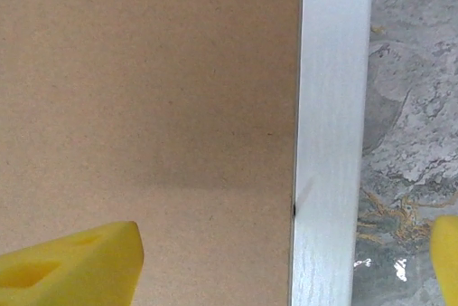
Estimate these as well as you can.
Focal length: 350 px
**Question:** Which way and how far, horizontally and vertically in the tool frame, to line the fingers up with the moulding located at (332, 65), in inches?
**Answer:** In gripper coordinates, pointing the fingers straight at the moulding located at (332, 65) calls for a shift of 0.5 in right and 1.6 in up.

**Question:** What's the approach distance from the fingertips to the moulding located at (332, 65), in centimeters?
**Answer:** The forward distance from the fingertips along the gripper's axis to the moulding located at (332, 65) is 2.2 cm.

